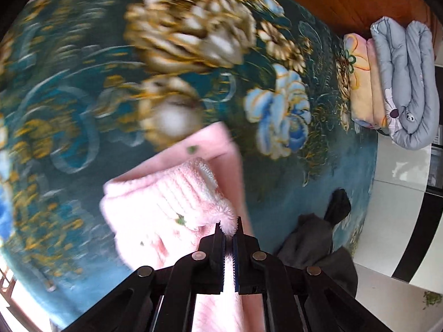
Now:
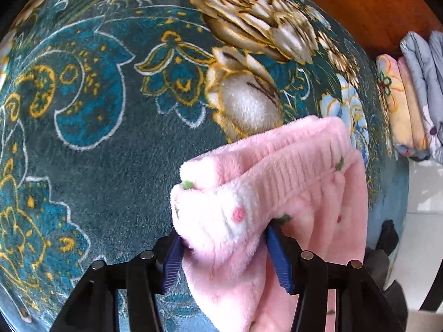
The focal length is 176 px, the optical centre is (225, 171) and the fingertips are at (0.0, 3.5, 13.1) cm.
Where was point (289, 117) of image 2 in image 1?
[209, 120]
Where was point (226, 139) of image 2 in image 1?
[154, 150]
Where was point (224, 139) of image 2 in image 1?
[152, 150]
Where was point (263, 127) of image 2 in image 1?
[183, 134]
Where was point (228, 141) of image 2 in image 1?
[155, 151]
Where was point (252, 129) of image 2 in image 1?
[173, 138]
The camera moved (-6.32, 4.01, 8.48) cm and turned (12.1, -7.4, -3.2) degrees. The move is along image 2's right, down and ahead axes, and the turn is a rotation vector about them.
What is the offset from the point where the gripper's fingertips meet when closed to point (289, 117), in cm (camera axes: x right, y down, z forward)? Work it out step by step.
Match in image 1: (209, 120)
Lens distortion: too large to triangulate
Estimated depth ≈ 17.6 cm
Right of the camera ≈ 7.0 cm
Down from the camera ≈ -5.8 cm
Offset = (right, down, depth) - fingertips = (7.0, -5.8, 17.6) - (0.0, 3.5, 13.1) = (7.0, -9.3, 4.5) cm
Between the fingers? no
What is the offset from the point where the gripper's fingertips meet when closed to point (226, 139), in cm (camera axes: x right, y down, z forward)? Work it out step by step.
Match in image 1: (154, 150)
Lens distortion: too large to triangulate
Estimated depth ≈ 14.2 cm
Right of the camera = (x - centre x) · depth / focal length = (226 - 225) · 14.2 / 176 = 0.1 cm
Down from the camera = (y - centre y) · depth / focal length = (139 - 171) · 14.2 / 176 = -2.6 cm
Offset = (right, down, depth) - fingertips = (0.1, -2.6, 14.2) - (0.0, 3.5, 13.1) = (0.1, -6.1, 1.1) cm
Between the fingers? no
